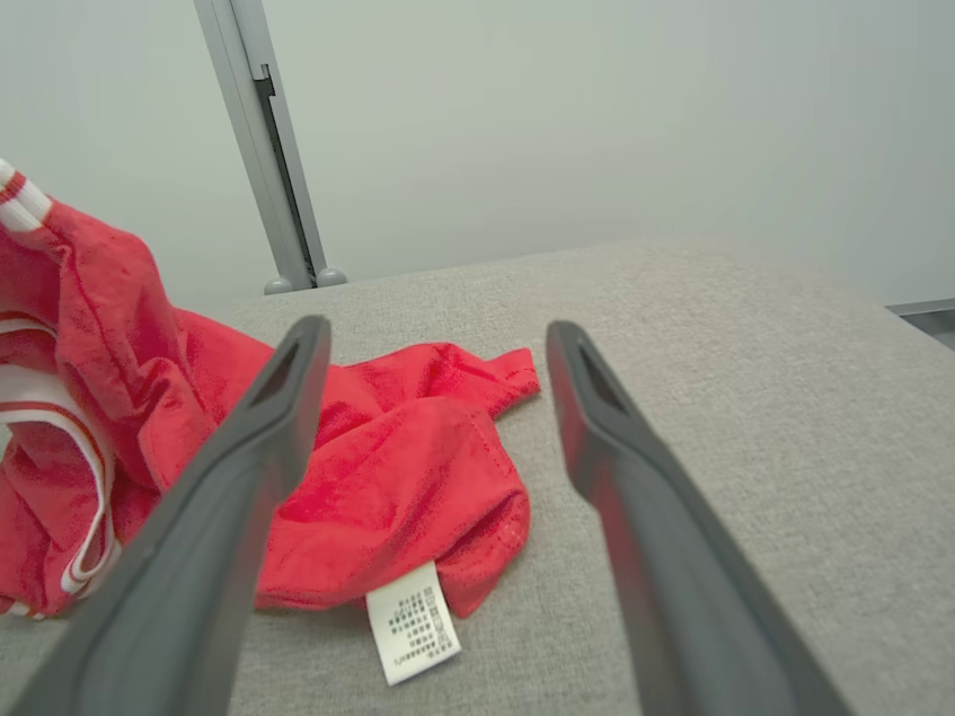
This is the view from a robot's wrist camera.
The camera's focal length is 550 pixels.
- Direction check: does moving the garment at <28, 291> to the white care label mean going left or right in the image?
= right
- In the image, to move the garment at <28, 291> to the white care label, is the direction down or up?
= down
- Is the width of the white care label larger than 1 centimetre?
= yes
